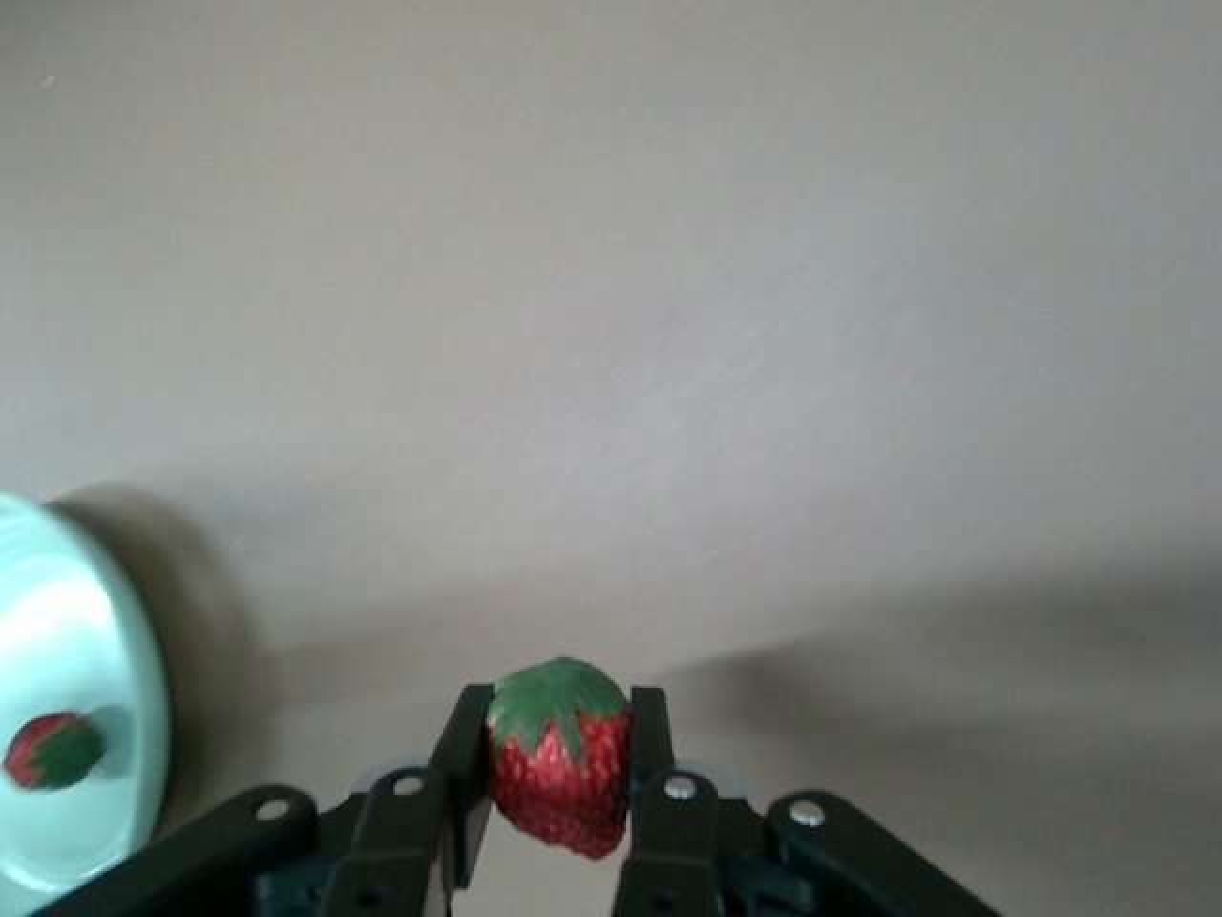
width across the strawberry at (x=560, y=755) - 0.025 metres
